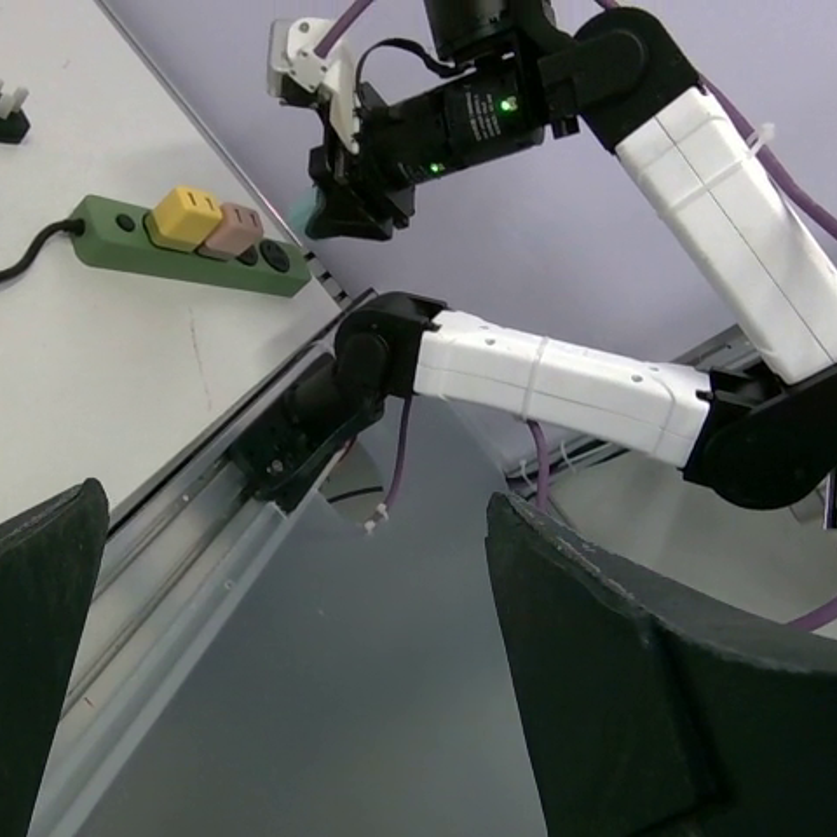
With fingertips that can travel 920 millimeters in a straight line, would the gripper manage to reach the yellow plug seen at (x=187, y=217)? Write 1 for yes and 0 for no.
1

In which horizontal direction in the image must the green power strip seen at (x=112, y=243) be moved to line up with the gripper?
Right.

